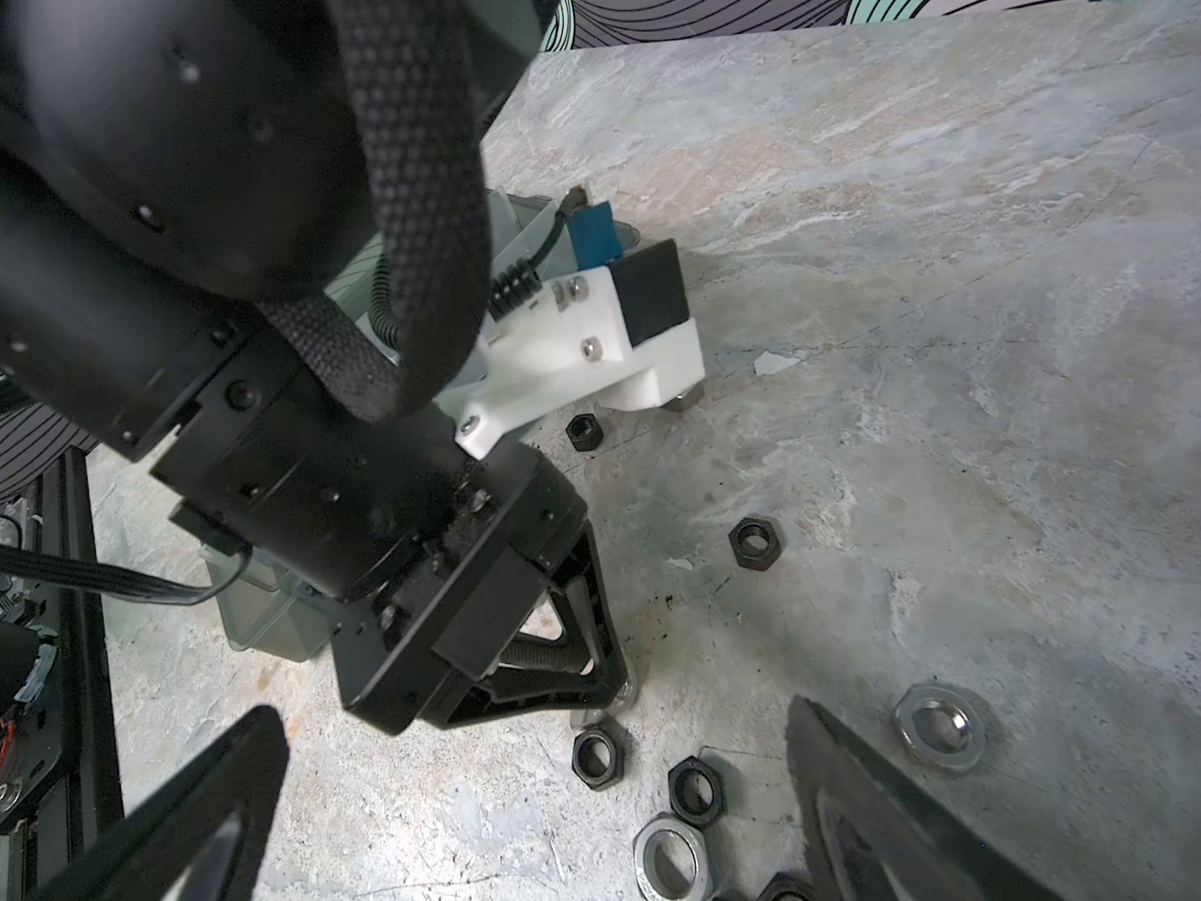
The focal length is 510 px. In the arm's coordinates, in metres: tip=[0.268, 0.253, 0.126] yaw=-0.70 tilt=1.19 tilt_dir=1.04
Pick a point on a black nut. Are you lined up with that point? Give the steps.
Black nut: at (697, 790)
Going straight down, the gripper lands at: (652, 805)
Offset right in the image ≈ 0.017 m
Offset up in the image ≈ 0.003 m
Image right, in the arm's axes = (cos(yaw), sin(yaw)) = (cos(-0.70), sin(-0.70)) = (0.765, -0.644)
Image up, in the arm's axes = (-sin(yaw), cos(yaw)) = (0.644, 0.765)
Move = offset right × image right + offset up × image up = 0.017 × (0.765, -0.644) + 0.003 × (0.644, 0.765) = (0.015, -0.009) m
Target = tip + move = (0.268, 0.253) + (0.015, -0.009) = (0.283, 0.244) m
Distance to move = √(0.015² + (-0.009)²) = 0.017 m
Lined up (within 0.02 m)? 0.017 < 0.02, so yes
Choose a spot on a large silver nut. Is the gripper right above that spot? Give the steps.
Large silver nut: at (672, 849)
Going straight down, the gripper lands at: (652, 805)
Offset right in the image ≈ 0.005 m
Offset up in the image ≈ -0.013 m
Image right, in the arm's axes = (cos(yaw), sin(yaw)) = (cos(-0.70), sin(-0.70)) = (0.765, -0.644)
Image up, in the arm's axes = (-sin(yaw), cos(yaw)) = (0.644, 0.765)
Move = offset right × image right + offset up × image up = 0.005 × (0.765, -0.644) + (-0.013) × (0.644, 0.765) = (-0.005, -0.013) m
Target = tip + move = (0.268, 0.253) + (-0.005, -0.013) = (0.263, 0.240) m
Distance to move = √((-0.005)² + (-0.013)²) = 0.014 m
Lined up (within 0.02 m)? 0.014 < 0.02, so yes
